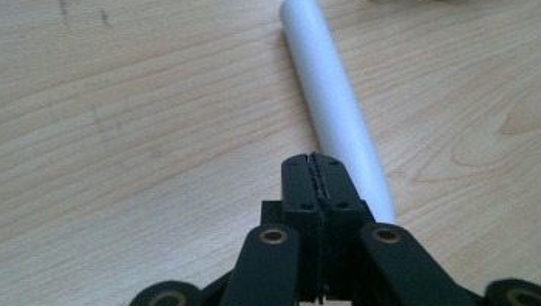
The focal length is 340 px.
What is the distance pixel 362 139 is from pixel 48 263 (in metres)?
0.15

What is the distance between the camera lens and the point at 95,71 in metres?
0.18

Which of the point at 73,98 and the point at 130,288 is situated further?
the point at 73,98

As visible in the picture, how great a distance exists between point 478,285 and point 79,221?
0.600 ft

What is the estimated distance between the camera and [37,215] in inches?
5.68

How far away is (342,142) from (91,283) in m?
0.12

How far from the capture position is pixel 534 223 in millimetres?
172

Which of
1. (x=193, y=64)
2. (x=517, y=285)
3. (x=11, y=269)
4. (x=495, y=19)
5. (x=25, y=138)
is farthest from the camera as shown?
(x=495, y=19)

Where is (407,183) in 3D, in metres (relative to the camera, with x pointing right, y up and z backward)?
(0.072, -0.016, -0.174)

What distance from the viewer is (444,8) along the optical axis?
251mm

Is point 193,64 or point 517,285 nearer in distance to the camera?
point 517,285

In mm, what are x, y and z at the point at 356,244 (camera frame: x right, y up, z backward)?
(19, -20, -73)

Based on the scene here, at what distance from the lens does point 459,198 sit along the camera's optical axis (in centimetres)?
17.3

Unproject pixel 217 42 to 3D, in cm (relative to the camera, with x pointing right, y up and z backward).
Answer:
(-3.2, 6.7, -20.6)

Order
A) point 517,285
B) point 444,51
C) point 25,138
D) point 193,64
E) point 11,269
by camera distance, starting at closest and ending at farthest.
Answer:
1. point 517,285
2. point 11,269
3. point 25,138
4. point 193,64
5. point 444,51

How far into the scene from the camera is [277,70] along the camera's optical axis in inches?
7.90

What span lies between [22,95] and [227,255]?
13.4 centimetres

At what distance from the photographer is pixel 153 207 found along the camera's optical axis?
0.15 metres

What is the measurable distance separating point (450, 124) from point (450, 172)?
33mm

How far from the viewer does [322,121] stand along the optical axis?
16.7 centimetres

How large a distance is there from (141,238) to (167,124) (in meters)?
0.06

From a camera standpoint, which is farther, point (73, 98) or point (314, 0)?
point (314, 0)

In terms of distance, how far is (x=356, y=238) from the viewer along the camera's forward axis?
0.242 feet
